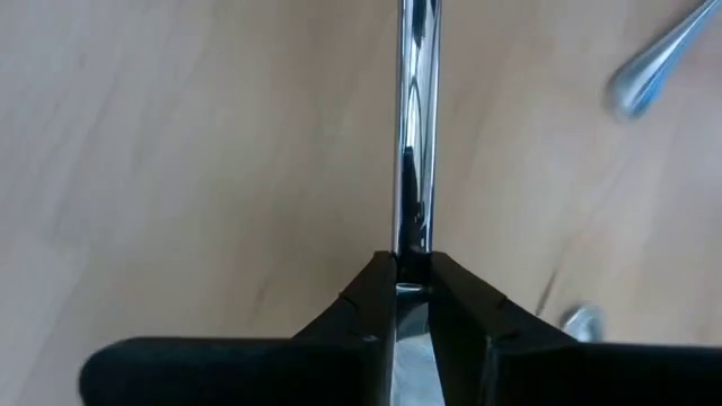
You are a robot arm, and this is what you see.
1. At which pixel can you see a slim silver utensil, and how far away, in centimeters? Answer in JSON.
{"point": [414, 134], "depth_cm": 9.7}
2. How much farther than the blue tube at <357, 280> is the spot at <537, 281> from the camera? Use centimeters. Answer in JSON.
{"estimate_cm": null}
